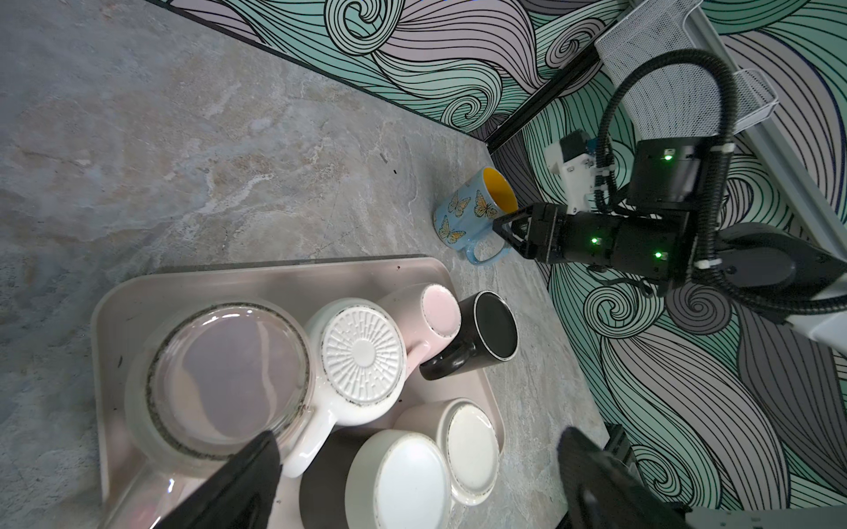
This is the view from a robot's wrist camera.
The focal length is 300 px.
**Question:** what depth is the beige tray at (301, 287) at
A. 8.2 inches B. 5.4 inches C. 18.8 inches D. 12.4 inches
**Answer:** D. 12.4 inches

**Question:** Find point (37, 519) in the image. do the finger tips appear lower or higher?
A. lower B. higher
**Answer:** B. higher

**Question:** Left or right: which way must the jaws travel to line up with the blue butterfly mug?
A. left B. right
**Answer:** B. right

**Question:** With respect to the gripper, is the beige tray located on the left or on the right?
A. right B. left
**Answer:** B. left

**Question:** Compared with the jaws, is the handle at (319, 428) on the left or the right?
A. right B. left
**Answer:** B. left

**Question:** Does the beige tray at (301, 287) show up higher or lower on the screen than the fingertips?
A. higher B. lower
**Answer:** A. higher

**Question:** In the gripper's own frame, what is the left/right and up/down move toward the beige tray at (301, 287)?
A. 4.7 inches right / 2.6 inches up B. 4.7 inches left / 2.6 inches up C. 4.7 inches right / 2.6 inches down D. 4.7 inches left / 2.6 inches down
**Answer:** D. 4.7 inches left / 2.6 inches down

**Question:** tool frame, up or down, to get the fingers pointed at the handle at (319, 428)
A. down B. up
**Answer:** A. down

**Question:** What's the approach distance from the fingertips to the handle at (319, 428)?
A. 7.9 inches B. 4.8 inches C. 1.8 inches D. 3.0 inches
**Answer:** D. 3.0 inches

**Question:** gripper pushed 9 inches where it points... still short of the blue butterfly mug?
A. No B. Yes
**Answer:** B. Yes

